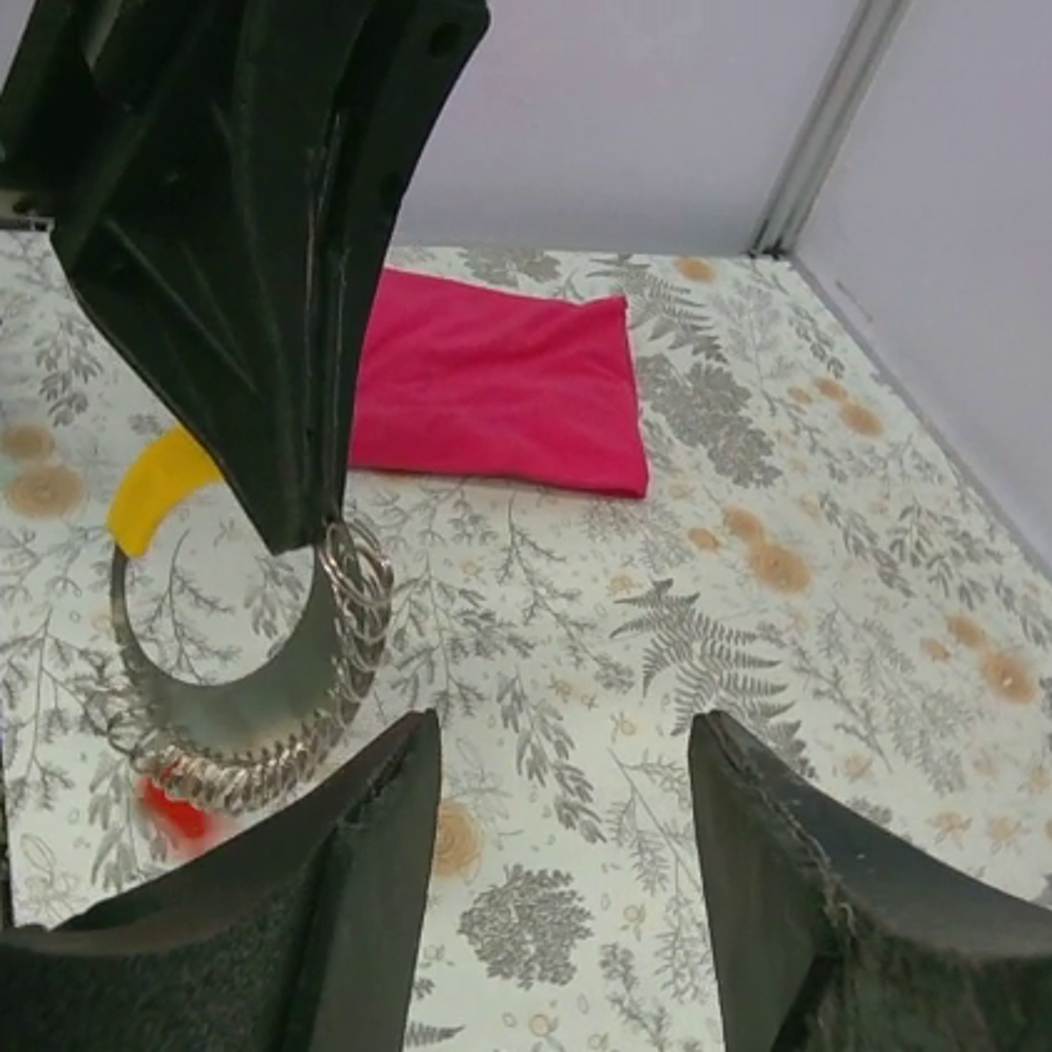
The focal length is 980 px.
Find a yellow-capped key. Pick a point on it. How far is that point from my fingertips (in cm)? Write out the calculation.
Where the fingertips would meet: at (567, 731), depth ≈ 14.9 cm
Yellow-capped key: at (173, 467), depth ≈ 25.9 cm
Forward = object depth − fingertip depth = 25.9 − 14.9 = 11.0 cm
Right of the fingertips ≈ -10.6 cm
Down from the fingertips ≈ -5.6 cm
Distance = √(forward² + right² + down²) = √(11.0² + (-10.6)² + (-5.6)²) = 16.3 cm
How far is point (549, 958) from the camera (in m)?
0.446
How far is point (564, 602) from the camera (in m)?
0.587
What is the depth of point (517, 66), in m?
0.777
